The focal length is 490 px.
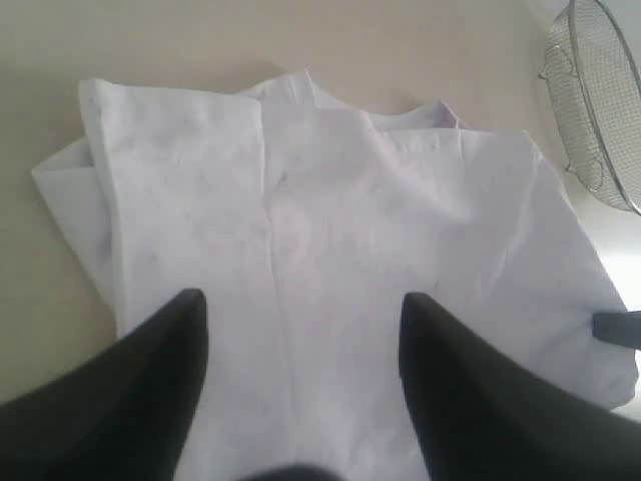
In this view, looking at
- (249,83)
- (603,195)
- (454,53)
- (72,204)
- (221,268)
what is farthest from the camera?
(603,195)

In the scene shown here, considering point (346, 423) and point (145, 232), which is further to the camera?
point (346, 423)

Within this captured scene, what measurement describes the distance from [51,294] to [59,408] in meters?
0.198

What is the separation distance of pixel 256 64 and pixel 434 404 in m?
0.304

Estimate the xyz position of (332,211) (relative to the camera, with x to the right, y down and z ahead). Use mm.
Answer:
(10, -4, 347)

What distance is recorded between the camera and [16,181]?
0.244 metres

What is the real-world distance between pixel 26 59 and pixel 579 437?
0.290 meters

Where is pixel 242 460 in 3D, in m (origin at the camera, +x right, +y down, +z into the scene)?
(-0.042, 0.136, 0.278)

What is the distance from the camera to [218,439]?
27.3 cm

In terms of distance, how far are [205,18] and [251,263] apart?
0.555ft

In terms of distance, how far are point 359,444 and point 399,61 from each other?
33.5 cm

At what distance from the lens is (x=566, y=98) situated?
0.656 m

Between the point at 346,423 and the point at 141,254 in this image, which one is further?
the point at 346,423

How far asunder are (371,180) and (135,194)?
173 mm

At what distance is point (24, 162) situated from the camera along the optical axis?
0.248 meters

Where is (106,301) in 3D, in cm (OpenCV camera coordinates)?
(-10.8, 4.2, 25.4)

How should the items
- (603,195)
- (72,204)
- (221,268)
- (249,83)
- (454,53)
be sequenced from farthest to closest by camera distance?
(603,195)
(454,53)
(249,83)
(221,268)
(72,204)

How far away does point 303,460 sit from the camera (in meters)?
0.303

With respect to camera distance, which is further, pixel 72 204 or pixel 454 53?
pixel 454 53

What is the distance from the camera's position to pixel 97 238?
251mm

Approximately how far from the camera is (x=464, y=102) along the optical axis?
52.8 centimetres

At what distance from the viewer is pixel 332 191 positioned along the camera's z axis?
0.348 meters

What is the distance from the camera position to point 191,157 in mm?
285
